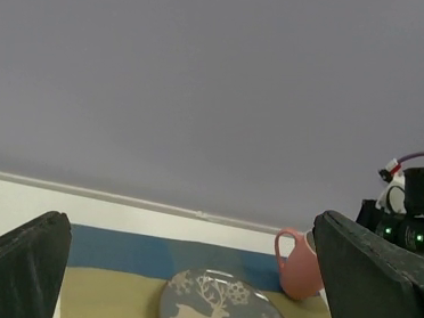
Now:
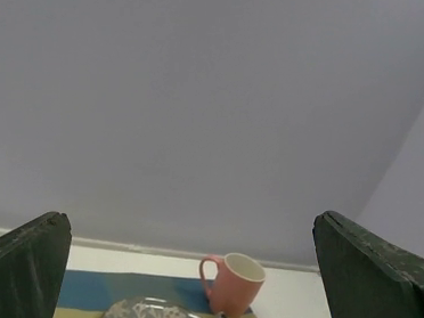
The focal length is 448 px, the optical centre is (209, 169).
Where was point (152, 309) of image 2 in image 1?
[215, 282]
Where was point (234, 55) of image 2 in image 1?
[324, 16]
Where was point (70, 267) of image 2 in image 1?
[136, 231]
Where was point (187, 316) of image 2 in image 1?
[251, 293]
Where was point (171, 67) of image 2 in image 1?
[253, 28]
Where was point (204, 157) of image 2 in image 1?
[282, 127]
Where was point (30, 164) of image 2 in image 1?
[102, 124]
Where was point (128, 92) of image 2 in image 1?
[205, 54]
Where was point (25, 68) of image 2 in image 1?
[101, 25]
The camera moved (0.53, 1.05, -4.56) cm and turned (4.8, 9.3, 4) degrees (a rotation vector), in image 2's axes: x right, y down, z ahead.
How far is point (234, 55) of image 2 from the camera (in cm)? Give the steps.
In image 1: (324, 16)
Lens distortion: small
Corrected for the turn = (324, 16) rotated by (-4.8, -9.3, -4) degrees = (238, 55)
Shift in x = 238 - 234 = 4 px, too small to triangulate
Depth: about 79.2 cm
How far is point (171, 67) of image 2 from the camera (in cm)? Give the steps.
In image 1: (253, 28)
Lens distortion: small
Corrected for the turn = (253, 28) rotated by (-4.8, -9.3, -4) degrees = (172, 68)
Shift in x = 172 - 171 = 1 px, too small to triangulate
Depth: about 76.2 cm
